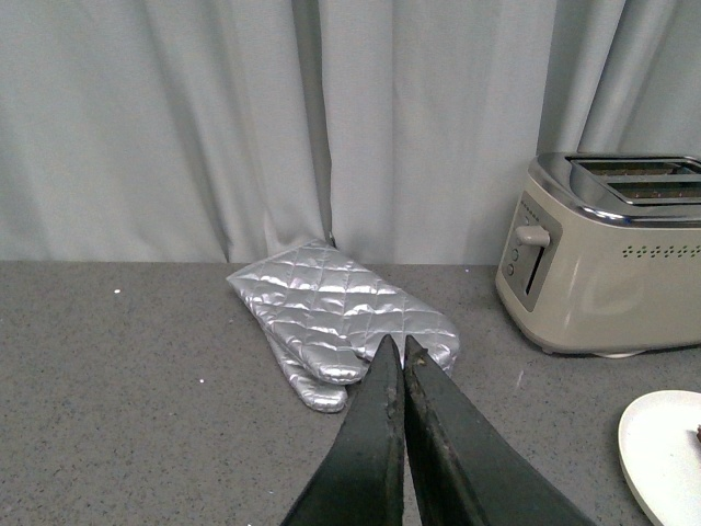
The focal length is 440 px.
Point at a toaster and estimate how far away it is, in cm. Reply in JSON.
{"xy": [599, 269], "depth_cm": 41.5}
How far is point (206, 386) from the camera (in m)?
0.44
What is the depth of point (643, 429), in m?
0.41
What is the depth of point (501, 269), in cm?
54.8
